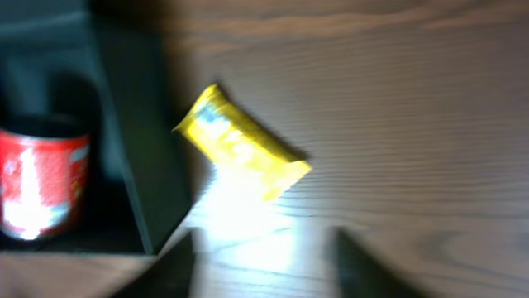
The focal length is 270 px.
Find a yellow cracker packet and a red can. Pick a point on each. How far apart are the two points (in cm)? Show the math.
Yellow cracker packet: pixel (219, 128), depth ~ 24.1 cm
Red can: pixel (43, 141), depth ~ 22.3 cm
Difference across the image ~ 14.6 cm
Depth difference = 24.1 - 22.3 = 1.8 cm
Distance = sqrt(difference across the image**2 + depth difference**2) = sqrt(14.6**2 + 1.8**2) = 14.7 cm
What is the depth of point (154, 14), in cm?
23.7
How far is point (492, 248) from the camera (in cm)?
25.0
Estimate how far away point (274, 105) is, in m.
0.244
